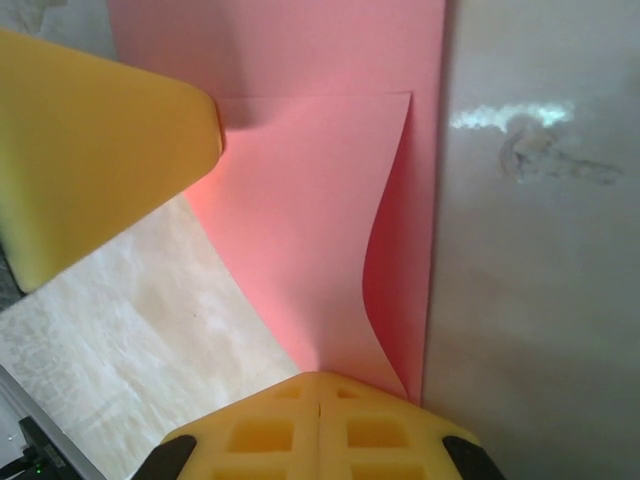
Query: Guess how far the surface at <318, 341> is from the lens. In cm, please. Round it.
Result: About 9 cm
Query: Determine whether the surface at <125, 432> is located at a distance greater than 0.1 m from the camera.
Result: Yep
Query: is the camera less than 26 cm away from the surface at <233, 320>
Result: Yep
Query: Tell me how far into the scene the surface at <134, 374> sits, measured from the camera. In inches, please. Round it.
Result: About 7 in
